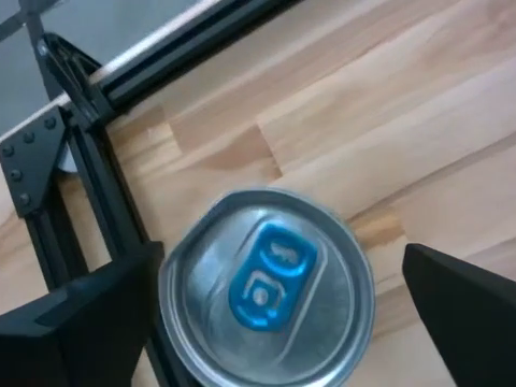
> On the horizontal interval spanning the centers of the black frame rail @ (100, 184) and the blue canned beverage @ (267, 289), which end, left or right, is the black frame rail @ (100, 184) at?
Left
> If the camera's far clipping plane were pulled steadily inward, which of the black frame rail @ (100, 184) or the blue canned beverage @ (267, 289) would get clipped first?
The black frame rail
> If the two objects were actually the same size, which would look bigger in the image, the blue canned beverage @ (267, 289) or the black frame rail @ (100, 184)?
The blue canned beverage
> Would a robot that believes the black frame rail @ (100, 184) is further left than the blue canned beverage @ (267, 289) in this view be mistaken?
No
